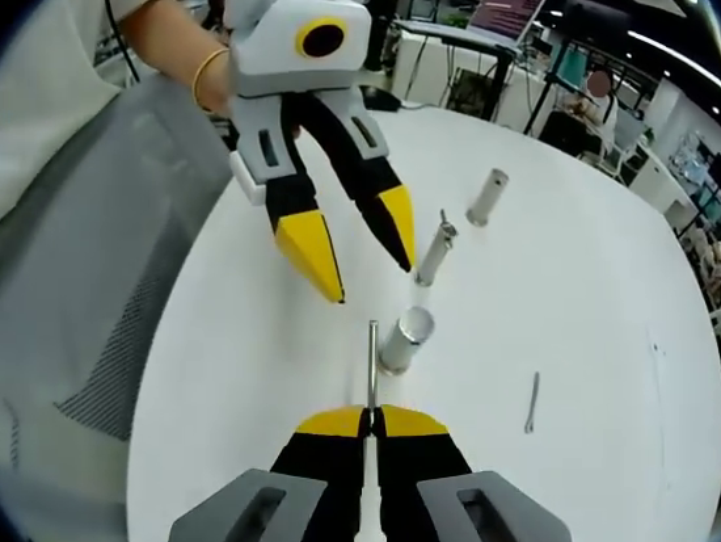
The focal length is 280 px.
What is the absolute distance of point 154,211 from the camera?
0.210 m

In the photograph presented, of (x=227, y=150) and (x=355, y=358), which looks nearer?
(x=355, y=358)

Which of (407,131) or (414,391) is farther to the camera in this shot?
(407,131)

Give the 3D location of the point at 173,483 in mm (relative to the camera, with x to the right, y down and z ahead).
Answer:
(-129, 142, 114)

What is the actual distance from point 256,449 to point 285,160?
0.171 m

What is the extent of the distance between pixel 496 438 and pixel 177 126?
40.5 cm

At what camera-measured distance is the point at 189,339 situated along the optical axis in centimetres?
17.7

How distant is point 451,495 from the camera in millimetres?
45

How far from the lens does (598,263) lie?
279 millimetres

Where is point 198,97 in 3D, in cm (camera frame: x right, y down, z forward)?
(-12.5, -13.6, 15.8)

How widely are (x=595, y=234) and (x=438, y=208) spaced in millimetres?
283

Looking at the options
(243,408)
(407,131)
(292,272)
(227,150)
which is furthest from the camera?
(407,131)

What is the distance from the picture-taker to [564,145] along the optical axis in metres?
1.583

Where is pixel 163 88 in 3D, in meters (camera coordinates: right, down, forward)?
(-0.206, -0.194, 0.188)

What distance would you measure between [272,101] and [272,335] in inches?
6.06

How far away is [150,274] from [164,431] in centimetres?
14.4

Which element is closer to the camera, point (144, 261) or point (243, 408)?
point (243, 408)

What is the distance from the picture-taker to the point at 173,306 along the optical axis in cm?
18.9

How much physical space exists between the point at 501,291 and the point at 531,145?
421mm

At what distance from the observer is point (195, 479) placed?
120 mm

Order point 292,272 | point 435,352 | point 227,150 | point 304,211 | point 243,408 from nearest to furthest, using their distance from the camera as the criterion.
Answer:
point 304,211 → point 243,408 → point 435,352 → point 292,272 → point 227,150

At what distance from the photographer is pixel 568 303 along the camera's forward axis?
0.763ft

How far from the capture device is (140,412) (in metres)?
0.137
